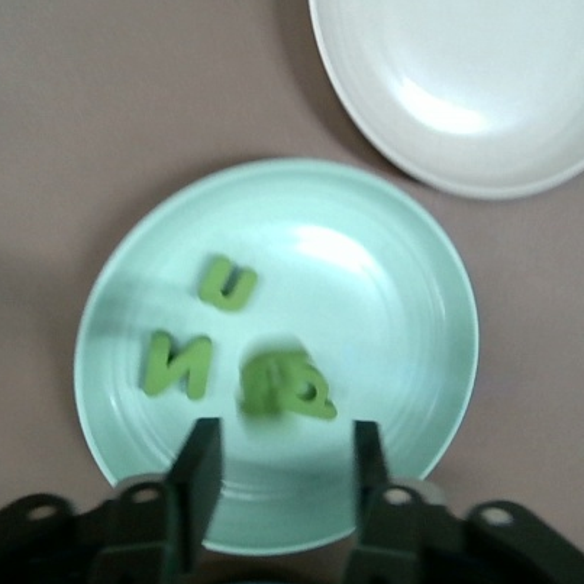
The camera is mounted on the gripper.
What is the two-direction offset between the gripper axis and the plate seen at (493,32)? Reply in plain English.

In the end effector's frame, pointing the fingers straight at the plate seen at (493,32) calls for a shift of 9.9 centimeters right and 16.7 centimeters up.

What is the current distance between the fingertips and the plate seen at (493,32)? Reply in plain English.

The Euclidean distance from the gripper fingertips to the plate seen at (493,32) is 24.1 centimeters.

